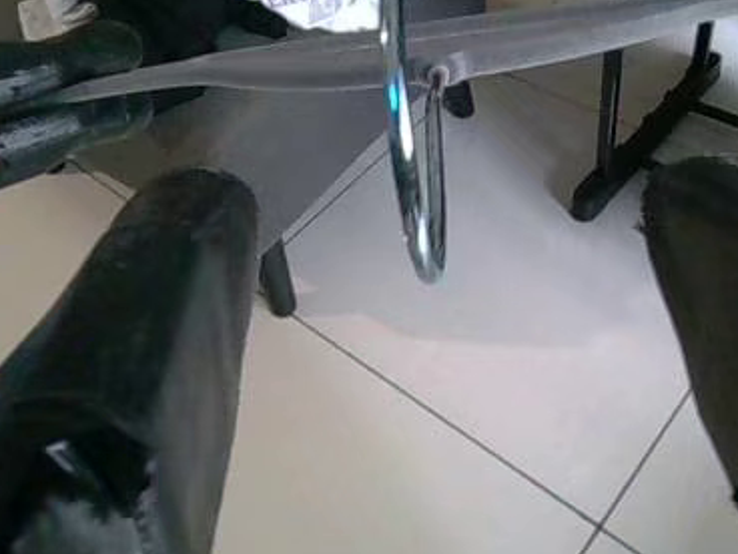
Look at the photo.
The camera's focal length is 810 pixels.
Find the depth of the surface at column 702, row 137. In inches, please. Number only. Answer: 47.1
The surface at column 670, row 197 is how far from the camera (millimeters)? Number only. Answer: 94
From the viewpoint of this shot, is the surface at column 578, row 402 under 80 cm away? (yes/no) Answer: no
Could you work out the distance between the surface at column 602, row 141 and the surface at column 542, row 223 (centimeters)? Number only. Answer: 14.4
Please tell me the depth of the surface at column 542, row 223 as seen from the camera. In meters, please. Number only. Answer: 1.140
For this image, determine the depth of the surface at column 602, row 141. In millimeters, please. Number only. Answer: 1084
